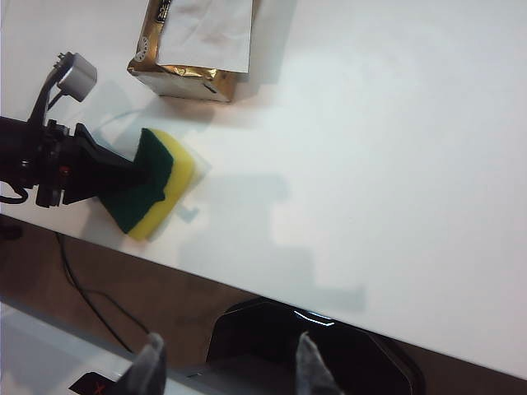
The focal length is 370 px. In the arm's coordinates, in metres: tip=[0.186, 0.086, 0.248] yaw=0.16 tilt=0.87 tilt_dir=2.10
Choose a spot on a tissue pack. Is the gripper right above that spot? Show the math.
Tissue pack: pixel (193, 49)
Where the gripper would land: (372, 307)
Gap right in the image ≈ -0.140 m
Gap up in the image ≈ 0.225 m
Image right, in the arm's axes = (cos(yaw), sin(yaw)) = (cos(0.16), sin(0.16)) = (0.987, 0.159)
Image up, in the arm's axes = (-sin(yaw), cos(yaw)) = (-0.159, 0.987)
Move = gap right × image right + gap up × image up = -0.140 × (0.987, 0.159) + 0.225 × (-0.159, 0.987) = (-0.174, 0.200) m
New position = tip + move = (0.186, 0.086) + (-0.174, 0.200) = (0.012, 0.286) m
Length of the move = √((-0.174)² + 0.200²) = 0.265 m
Lined up (within 0.02 m)? 0.265 ≥ 0.02, so no
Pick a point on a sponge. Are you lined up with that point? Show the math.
Sponge: pixel (157, 189)
Where the gripper would land: (372, 307)
Gap right in the image ≈ -0.200 m
Gap up in the image ≈ 0.106 m
Image right, in the arm's axes = (cos(yaw), sin(yaw)) = (cos(0.16), sin(0.16)) = (0.987, 0.159)
Image up, in the arm's axes = (-sin(yaw), cos(yaw)) = (-0.159, 0.987)
Move = gap right × image right + gap up × image up = -0.200 × (0.987, 0.159) + 0.106 × (-0.159, 0.987) = (-0.214, 0.073) m
New position = tip + move = (0.186, 0.086) + (-0.214, 0.073) = (-0.028, 0.159) m
Length of the move = √((-0.214)² + 0.073²) = 0.226 m
Lined up (within 0.02 m)? 0.226 ≥ 0.02, so no
